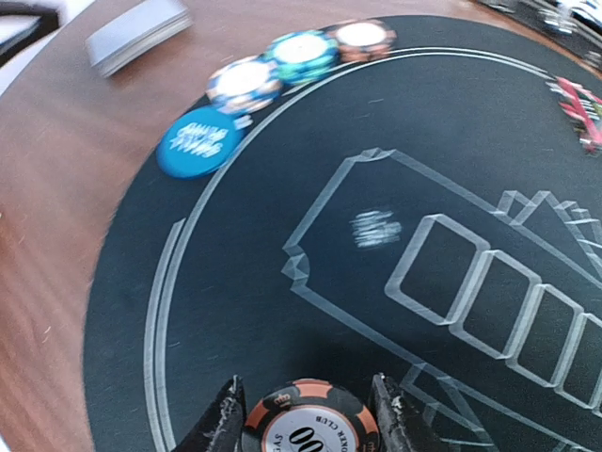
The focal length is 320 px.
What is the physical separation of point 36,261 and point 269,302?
16.5 cm

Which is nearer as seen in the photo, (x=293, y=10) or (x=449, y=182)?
(x=449, y=182)

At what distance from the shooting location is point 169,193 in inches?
6.50

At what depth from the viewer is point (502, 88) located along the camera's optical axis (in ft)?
0.58

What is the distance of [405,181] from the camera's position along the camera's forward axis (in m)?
0.16

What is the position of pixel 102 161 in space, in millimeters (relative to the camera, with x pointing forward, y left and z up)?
(182, 136, 42)

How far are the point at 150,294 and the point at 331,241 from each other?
9.4 cm

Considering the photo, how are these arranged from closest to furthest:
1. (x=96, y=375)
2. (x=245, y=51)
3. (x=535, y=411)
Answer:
(x=535, y=411) → (x=96, y=375) → (x=245, y=51)

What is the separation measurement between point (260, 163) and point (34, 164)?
0.649 ft

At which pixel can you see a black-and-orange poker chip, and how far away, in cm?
(310, 428), 7.3 cm

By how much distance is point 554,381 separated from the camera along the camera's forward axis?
0.370 feet

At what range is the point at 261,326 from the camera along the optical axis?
0.449ft

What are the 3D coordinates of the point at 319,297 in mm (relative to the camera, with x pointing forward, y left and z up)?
(140, -6, -33)

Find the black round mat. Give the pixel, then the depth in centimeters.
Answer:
(282,311), 13.9 centimeters

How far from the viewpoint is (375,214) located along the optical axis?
0.15 metres

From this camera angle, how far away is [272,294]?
14.2cm

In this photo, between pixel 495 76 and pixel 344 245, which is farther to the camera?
pixel 495 76

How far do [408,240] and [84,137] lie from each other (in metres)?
0.23

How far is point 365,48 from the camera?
0.18 meters
